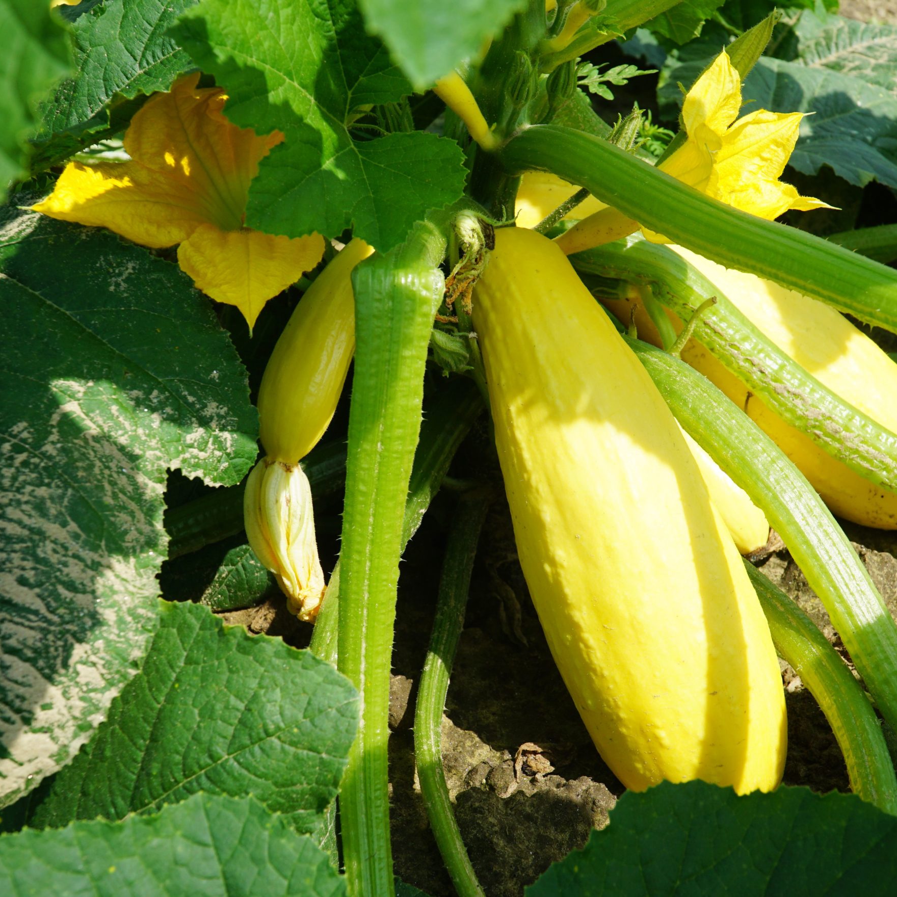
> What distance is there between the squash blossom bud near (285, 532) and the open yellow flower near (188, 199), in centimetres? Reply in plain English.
Approximately 13.3 cm.
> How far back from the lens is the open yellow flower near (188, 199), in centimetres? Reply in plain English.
Roughly 57.3 cm from the viewpoint.
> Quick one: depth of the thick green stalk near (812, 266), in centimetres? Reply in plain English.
That's 49.4 cm.
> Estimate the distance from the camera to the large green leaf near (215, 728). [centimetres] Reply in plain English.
It's 48.9 cm away.
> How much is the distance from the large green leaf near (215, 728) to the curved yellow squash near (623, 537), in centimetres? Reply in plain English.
They're about 15.6 cm apart.
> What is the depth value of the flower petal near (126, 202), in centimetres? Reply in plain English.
Looks like 55.9 cm.
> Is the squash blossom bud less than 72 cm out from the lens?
yes
